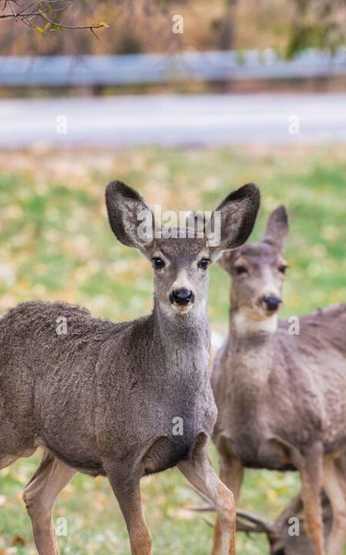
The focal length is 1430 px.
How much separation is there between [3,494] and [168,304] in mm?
5039

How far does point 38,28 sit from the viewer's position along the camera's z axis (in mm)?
6974

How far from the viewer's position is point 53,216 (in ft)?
66.6

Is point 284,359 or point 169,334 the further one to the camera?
point 284,359

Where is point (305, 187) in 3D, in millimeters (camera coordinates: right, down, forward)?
(2013, -1371, 21682)

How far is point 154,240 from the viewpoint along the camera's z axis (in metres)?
7.26

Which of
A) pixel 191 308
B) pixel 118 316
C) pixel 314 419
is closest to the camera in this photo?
pixel 191 308

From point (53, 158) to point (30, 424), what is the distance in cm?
1521

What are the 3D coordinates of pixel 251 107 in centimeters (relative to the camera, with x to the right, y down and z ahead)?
(142, -308, 2584)

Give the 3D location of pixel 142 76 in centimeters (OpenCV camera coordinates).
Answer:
(-60, -392, 2770)

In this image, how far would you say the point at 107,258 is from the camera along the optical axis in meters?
19.0

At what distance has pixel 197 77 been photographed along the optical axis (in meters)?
28.5

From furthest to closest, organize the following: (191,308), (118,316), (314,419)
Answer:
(118,316), (314,419), (191,308)

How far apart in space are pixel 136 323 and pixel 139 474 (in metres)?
0.87

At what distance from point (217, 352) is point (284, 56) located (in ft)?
15.6

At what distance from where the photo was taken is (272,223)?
9.83 meters

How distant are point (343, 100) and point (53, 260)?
31.0 feet

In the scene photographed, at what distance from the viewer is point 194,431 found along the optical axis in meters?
7.19

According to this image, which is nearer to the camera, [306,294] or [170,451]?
[170,451]

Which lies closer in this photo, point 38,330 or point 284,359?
point 38,330

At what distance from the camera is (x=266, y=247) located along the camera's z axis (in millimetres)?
9488

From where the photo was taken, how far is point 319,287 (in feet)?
59.9

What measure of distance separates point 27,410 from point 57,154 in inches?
609
